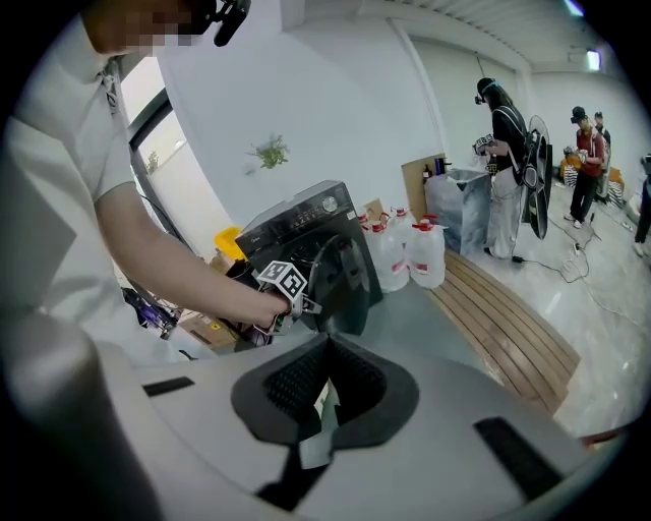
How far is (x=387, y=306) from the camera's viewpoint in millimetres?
1007

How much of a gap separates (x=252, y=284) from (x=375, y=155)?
63.55 inches

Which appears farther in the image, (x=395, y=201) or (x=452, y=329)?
(x=395, y=201)

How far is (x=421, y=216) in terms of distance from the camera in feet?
5.162

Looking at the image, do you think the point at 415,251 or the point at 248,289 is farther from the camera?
the point at 415,251

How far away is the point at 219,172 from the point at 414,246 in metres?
1.661

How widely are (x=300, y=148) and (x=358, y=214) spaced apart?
76.3 centimetres

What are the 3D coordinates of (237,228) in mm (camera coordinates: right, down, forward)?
(-806, -280, 1227)

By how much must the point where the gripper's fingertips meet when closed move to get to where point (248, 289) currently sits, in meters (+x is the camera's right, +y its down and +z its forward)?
(-0.157, 0.006, 0.184)

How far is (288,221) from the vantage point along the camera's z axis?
660 millimetres

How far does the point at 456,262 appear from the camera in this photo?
1.215 m

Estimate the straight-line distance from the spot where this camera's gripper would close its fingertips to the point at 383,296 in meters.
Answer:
1.073

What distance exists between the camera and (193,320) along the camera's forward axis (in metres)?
1.065

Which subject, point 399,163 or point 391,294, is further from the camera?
point 399,163

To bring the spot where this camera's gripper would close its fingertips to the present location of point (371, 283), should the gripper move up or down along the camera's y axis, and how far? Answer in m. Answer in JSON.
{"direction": "down", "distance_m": 0.092}

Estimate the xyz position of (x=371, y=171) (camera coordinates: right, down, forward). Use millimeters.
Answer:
(391, -820, 1287)

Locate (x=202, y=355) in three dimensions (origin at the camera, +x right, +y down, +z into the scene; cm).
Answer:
(-141.8, 107.0, 127.9)

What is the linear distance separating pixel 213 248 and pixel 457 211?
2.675 meters

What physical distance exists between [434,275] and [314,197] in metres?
0.966

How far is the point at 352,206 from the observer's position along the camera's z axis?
0.687 m

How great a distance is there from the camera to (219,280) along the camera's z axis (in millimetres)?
249

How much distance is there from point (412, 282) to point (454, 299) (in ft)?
1.089

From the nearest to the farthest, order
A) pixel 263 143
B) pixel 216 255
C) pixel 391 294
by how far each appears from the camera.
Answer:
pixel 263 143
pixel 391 294
pixel 216 255

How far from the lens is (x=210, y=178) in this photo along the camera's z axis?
41.60 inches

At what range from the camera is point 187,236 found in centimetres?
152.1

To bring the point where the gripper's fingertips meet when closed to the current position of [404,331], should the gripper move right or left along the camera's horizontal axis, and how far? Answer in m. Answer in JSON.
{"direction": "right", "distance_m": 0.457}

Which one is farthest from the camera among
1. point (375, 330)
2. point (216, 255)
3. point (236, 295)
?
point (216, 255)
